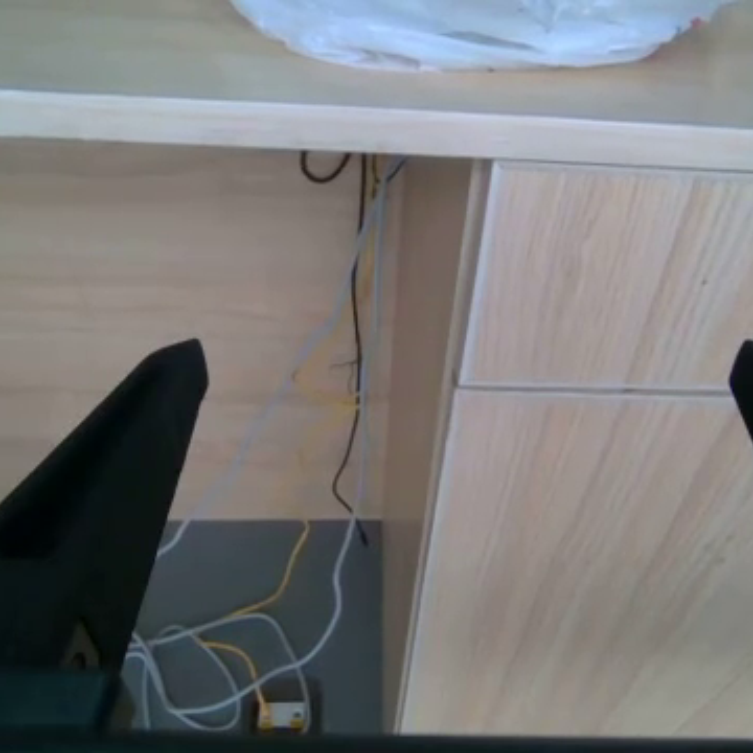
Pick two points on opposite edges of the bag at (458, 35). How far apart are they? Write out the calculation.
Real span ≈ 19.2 cm
Edge pixels: (266, 35), (678, 35)
Apparent span = 678 − 266 = 412 px
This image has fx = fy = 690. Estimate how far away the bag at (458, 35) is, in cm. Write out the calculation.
Depth = focal length × real span / apparent span = 690 × 19.2 / 412 = 32.2 cm
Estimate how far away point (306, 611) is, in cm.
113.1
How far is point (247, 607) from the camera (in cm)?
113.2
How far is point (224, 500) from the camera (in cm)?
120.9
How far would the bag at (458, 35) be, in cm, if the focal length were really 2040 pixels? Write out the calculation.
Depth = focal length × real span / apparent span = 2040 × 19.2 / 412 = 95.1 cm
